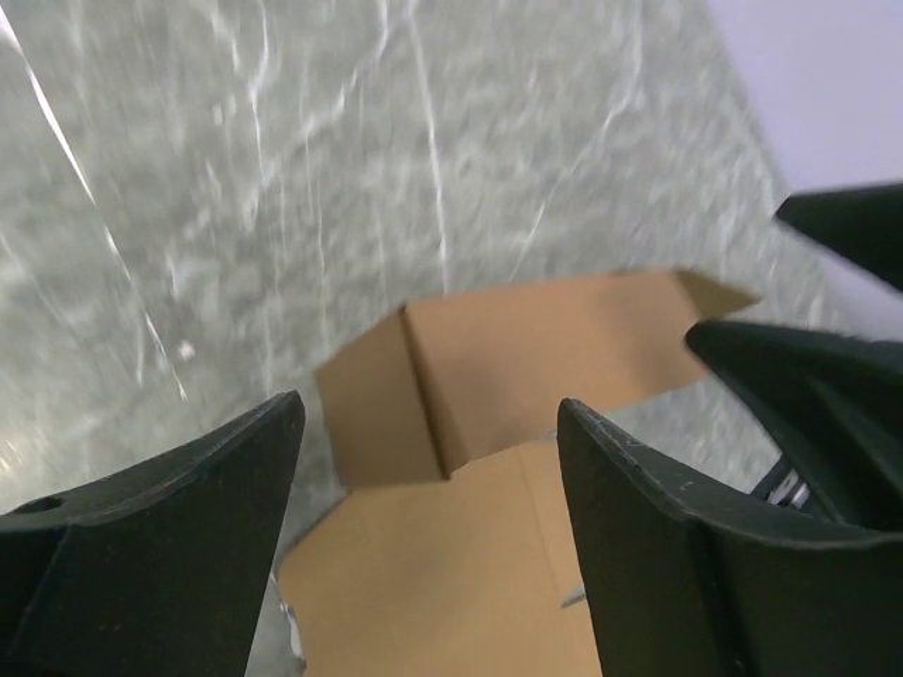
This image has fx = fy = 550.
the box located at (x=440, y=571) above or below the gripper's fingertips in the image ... Below.
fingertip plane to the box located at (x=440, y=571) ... 0.007 metres.
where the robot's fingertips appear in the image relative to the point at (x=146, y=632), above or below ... Above.
